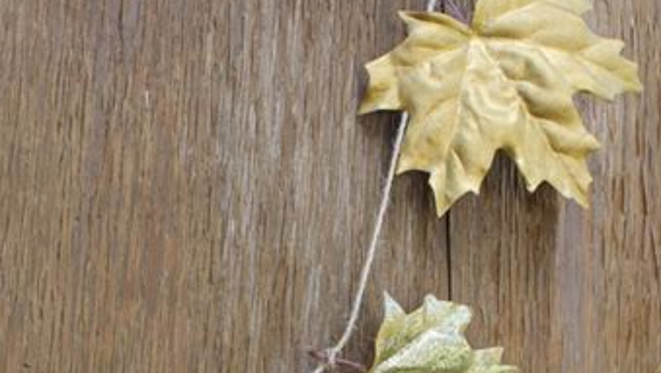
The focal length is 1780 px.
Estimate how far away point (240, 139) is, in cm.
50.1
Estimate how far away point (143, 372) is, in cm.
48.9
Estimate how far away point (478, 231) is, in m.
0.526
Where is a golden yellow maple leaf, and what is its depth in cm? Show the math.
Position in the image: (500, 86)
Edge pixels: (363, 112), (622, 43)
Span in the image = √((622 − 363)² + (112 − 43)²) = 268 px
True span ≈ 7.5 cm
Distance from the camera = focal length × true span / span in the image = 1780 × 7.5 / 268 = 49.8 cm
